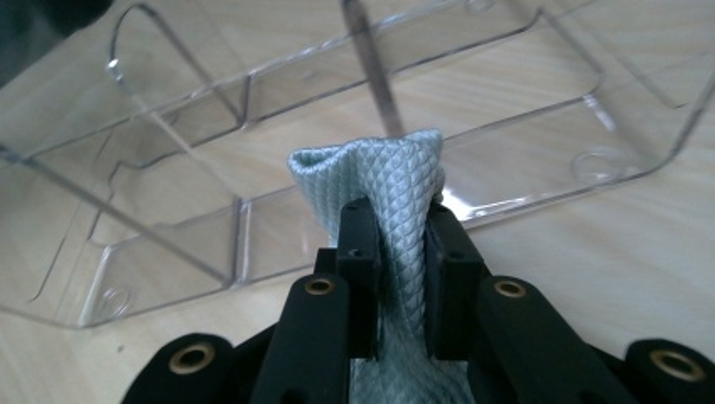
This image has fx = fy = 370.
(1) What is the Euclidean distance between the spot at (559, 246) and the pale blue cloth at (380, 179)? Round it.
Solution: Looks like 3 in.
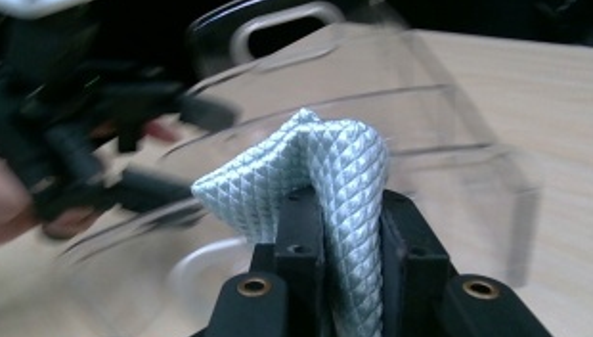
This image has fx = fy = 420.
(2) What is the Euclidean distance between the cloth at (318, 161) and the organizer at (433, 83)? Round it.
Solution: Looks like 16 in.
